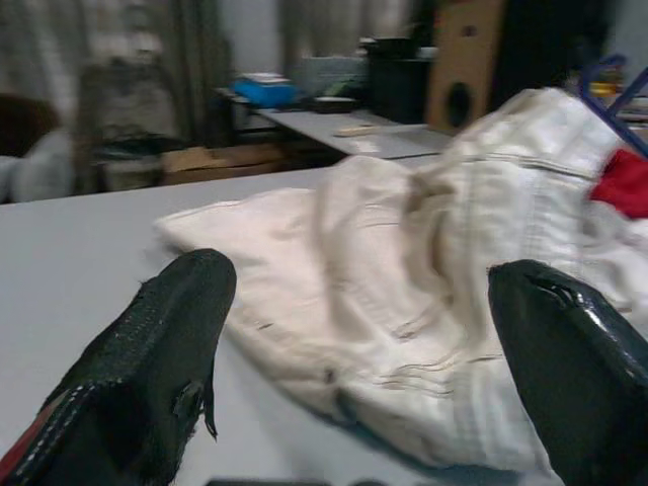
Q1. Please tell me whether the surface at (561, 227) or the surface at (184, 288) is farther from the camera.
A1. surface at (561, 227)

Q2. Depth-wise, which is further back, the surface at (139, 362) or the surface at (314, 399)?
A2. surface at (314, 399)

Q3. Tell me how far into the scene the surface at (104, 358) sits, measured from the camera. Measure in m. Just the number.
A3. 0.061

